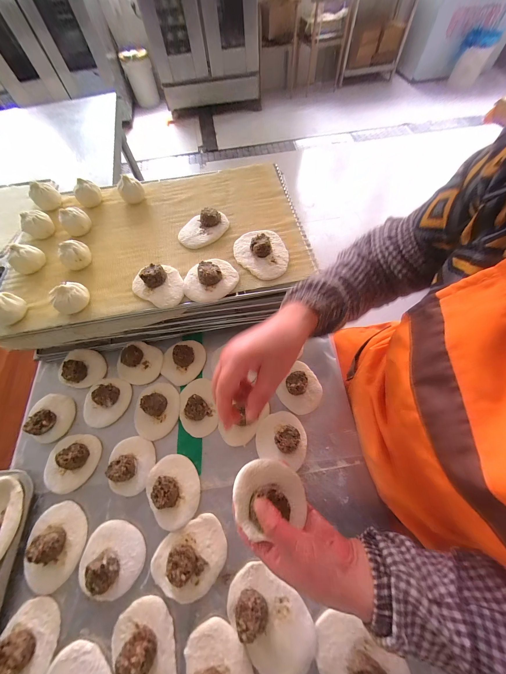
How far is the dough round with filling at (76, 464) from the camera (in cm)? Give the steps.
Edges: (70, 435), (70, 492)
Physical size: about 9.5 cm
Size in the image = 492 - 435 = 57 px
Focal length: about 230 px
Distance from the camera = focal length * physical size / size in the image = 230 * 9.5 / 57 = 38.3 cm
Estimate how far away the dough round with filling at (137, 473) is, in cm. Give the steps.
Edges: (141, 437), (117, 494)
Physical size: about 10.1 cm
Size in the image = sqrt((141 - 117)^2 + (494 - 437)^2) = 62 px
Distance from the camera = focal length * physical size / size in the image = 230 * 10.1 / 62 = 37.5 cm
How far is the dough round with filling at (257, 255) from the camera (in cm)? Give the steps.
Edges: (233, 255), (289, 255)
Physical size: about 10.4 cm
Size in the image = 289 - 233 = 56 px
Distance from the camera = focal length * physical size / size in the image = 230 * 10.4 / 56 = 42.7 cm
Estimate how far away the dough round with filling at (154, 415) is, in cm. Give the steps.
Edges: (157, 382), (156, 440)
Physical size: about 10.5 cm
Size in the image = sqrt((157 - 156)^2 + (440 - 382)^2) = 58 px
Distance from the camera = focal length * physical size / size in the image = 230 * 10.5 / 58 = 41.6 cm
